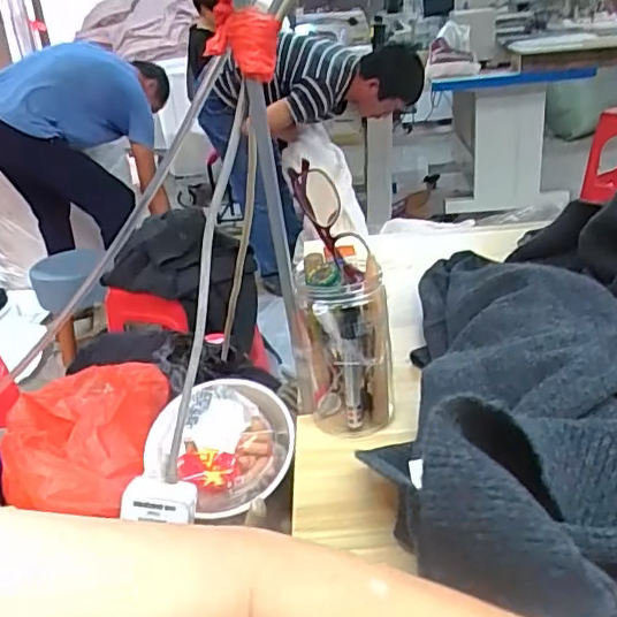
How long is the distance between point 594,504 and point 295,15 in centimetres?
259.4

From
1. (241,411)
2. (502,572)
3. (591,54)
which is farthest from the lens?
(591,54)

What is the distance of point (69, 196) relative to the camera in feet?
7.299

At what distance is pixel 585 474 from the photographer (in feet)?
1.406

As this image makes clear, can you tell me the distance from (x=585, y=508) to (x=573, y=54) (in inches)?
92.35

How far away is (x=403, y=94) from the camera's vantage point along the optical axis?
2112 mm

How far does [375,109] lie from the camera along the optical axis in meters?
2.111

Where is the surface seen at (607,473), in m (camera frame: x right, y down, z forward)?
(0.197, 0.109, 0.424)

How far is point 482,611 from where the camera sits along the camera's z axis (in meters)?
0.258

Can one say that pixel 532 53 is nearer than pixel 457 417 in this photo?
No

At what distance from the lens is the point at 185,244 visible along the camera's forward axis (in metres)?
1.560

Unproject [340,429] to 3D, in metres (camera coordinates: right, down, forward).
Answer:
(0.030, 0.116, 0.615)

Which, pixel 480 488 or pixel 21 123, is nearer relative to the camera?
pixel 480 488

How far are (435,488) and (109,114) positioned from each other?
7.039 ft

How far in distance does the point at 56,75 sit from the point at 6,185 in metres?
0.635

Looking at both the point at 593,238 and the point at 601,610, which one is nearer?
the point at 601,610

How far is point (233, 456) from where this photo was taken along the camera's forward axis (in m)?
0.633

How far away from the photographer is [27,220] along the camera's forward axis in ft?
8.396

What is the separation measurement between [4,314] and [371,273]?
7.730 ft

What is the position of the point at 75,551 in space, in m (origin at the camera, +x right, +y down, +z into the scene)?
(-0.082, 0.086, 0.227)

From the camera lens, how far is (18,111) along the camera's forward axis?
1.971 meters

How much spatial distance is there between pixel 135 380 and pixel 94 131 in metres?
1.774

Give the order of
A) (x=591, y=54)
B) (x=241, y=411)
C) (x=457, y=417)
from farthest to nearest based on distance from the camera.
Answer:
1. (x=591, y=54)
2. (x=241, y=411)
3. (x=457, y=417)
